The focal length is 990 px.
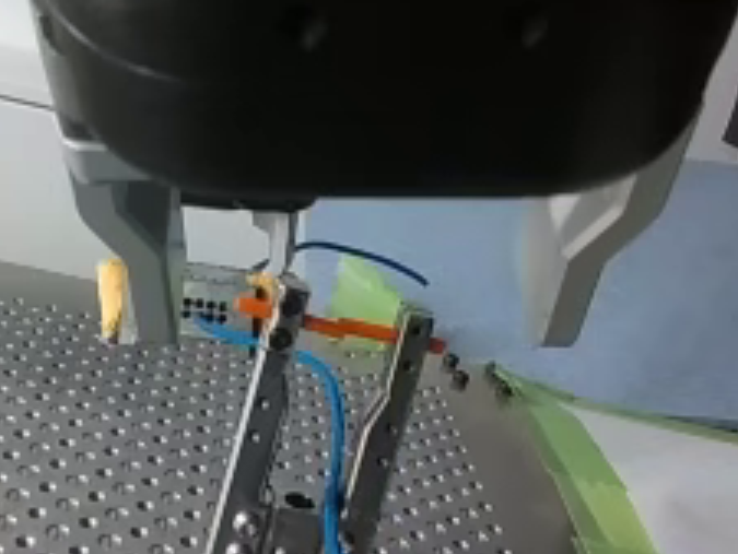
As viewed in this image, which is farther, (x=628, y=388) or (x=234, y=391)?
(x=628, y=388)

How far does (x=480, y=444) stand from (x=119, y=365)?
203 millimetres

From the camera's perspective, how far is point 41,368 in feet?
1.650

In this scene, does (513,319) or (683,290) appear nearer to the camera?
(513,319)

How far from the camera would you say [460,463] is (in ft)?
1.730

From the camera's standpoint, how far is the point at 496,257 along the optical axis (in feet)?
2.850

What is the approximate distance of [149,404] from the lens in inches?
19.53

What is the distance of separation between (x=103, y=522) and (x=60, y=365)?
150 millimetres

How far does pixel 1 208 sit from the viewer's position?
108.0cm

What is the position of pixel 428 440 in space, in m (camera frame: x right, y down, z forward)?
(0.032, 0.089, 0.546)

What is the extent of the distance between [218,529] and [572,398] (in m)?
0.538

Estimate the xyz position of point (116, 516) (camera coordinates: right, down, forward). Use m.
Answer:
(-0.102, 0.097, 0.397)

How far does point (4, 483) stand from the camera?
39.3cm

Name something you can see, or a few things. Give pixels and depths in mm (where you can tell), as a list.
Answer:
- blue cable (339,424)
- clip post (257,437): 189 mm

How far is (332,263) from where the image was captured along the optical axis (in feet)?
2.584

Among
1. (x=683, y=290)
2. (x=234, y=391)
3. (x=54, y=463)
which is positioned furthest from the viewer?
(x=683, y=290)

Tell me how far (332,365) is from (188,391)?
0.383 ft

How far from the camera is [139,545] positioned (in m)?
0.378
